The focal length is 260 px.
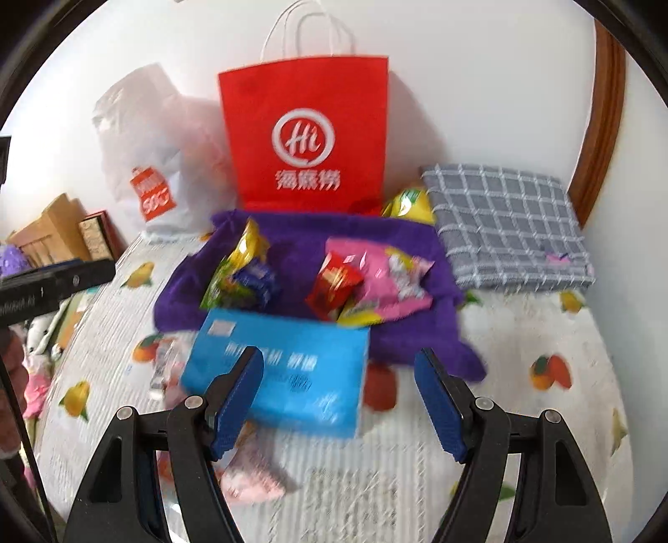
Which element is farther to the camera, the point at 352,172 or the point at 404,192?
the point at 404,192

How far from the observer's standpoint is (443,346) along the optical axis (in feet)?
0.740

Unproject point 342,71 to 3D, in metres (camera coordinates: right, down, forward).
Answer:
(0.004, -0.257, 0.231)

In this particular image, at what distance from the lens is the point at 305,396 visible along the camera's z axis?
0.174 m

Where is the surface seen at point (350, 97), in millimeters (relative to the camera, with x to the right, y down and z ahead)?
(13, -230, 257)

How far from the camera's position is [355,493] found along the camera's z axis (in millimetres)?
164

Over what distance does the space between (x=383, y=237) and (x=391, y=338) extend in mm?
188

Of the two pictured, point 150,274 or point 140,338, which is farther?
point 150,274

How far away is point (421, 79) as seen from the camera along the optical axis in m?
0.305

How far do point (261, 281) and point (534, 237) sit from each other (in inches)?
17.14

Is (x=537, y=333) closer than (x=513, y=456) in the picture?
No

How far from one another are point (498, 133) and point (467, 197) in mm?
159

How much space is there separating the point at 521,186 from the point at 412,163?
0.215 metres

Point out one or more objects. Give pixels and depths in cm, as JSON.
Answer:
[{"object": "grey checked cloth", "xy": [509, 226], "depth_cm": 35.1}, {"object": "blue box", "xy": [284, 368], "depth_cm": 18.8}, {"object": "yellow bag", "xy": [411, 203], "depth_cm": 38.2}, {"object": "red packet", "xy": [334, 284], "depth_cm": 26.9}, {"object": "pink packet", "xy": [388, 276], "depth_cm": 25.7}, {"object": "purple towel", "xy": [301, 234], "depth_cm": 39.1}]

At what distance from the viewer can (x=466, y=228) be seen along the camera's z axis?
336mm

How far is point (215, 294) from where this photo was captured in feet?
0.919

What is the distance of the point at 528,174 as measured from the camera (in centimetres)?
36.5

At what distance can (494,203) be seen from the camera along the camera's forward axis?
0.365 m
